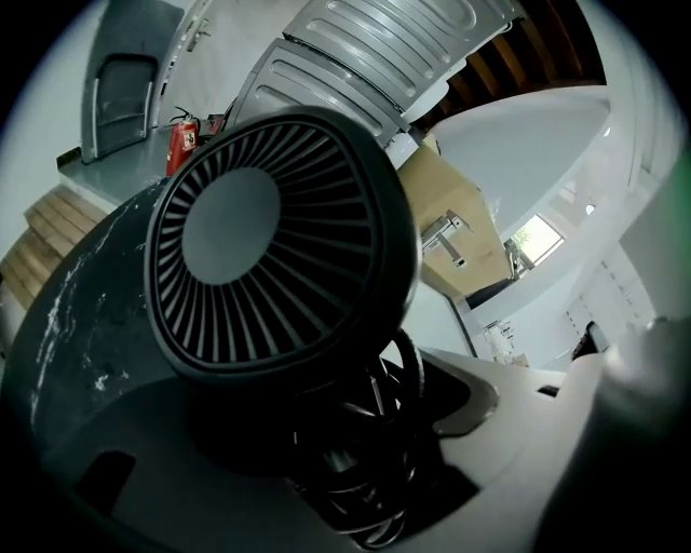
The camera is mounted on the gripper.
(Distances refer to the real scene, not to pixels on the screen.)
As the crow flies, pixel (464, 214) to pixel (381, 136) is 14.6 in.
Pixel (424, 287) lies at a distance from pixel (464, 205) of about 10.9 in.
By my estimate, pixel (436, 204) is 18.0 in from the camera.
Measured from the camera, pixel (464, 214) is 16.0 in away.
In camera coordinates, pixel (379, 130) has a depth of 16.9 in.
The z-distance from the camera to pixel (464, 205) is 15.7 in.
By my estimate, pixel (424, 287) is 16.1 in from the camera.
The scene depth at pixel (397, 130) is 16.9 in.
